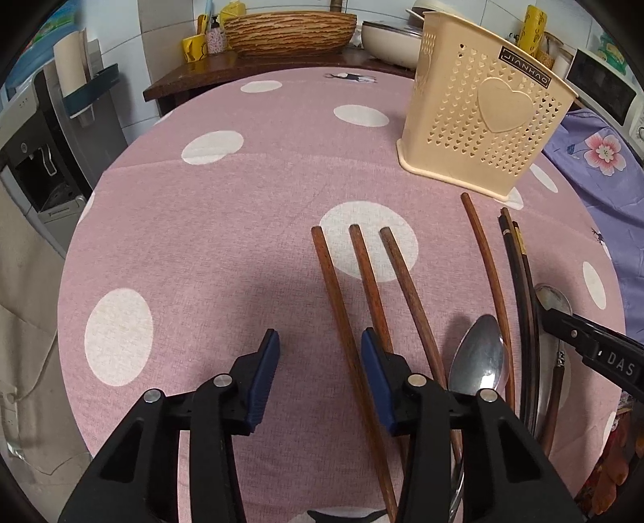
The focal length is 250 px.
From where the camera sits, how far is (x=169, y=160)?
20.5cm

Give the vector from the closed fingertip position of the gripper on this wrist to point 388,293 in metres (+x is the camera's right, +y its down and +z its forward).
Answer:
(0.041, -0.021, 0.015)

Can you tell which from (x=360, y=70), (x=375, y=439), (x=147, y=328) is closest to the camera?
(x=375, y=439)

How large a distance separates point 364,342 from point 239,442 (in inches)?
3.25

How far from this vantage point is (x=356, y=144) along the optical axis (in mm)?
225

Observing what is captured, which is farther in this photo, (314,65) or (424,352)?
(314,65)

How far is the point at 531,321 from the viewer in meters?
0.134

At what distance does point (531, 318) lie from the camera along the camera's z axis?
0.134 metres

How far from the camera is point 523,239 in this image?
0.181 meters

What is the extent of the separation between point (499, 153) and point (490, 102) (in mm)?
55

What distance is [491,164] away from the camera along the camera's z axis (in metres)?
0.176

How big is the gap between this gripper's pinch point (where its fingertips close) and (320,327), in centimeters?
0.4

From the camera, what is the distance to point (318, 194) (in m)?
0.183

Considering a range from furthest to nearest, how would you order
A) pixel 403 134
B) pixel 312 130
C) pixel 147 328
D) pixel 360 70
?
pixel 360 70
pixel 312 130
pixel 403 134
pixel 147 328

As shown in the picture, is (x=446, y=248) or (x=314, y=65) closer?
(x=446, y=248)

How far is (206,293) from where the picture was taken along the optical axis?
0.453ft

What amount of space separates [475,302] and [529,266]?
9.0 cm

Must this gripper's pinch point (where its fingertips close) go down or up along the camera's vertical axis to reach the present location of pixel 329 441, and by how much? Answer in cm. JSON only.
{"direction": "down", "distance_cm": 5.1}

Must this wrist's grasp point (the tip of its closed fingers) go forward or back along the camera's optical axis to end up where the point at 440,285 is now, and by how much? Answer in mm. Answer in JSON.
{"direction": "forward", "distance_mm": 20}

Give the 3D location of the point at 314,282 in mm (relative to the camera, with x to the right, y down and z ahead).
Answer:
(-4, 7, 146)

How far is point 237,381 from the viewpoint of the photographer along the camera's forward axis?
75 mm

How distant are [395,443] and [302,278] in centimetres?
11.0

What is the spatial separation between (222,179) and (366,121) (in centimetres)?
18.6

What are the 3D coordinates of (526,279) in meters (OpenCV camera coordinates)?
(0.169, 0.007, 0.151)

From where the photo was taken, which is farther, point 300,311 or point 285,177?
point 285,177

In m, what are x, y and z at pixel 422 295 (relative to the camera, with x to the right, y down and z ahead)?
(0.064, 0.016, 0.146)
